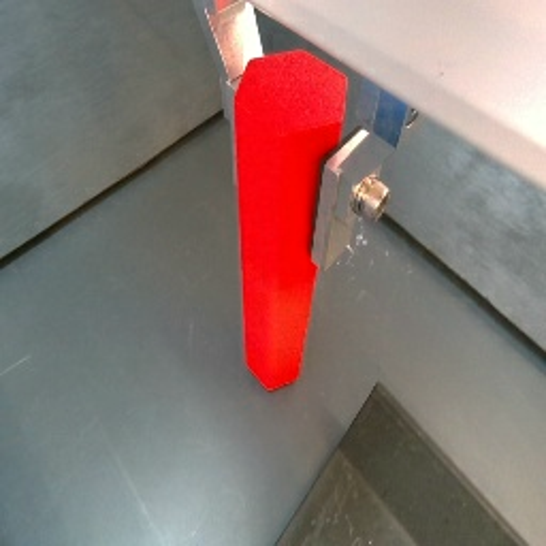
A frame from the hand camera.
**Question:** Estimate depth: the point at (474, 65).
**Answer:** That's 2.4 inches.

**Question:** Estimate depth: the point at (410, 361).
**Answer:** That's 9.5 inches.

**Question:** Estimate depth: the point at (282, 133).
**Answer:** That's 4.0 inches.

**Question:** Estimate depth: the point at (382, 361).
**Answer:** That's 9.5 inches.

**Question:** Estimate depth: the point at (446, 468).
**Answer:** That's 6.9 inches.

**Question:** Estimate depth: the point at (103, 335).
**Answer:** That's 9.4 inches.

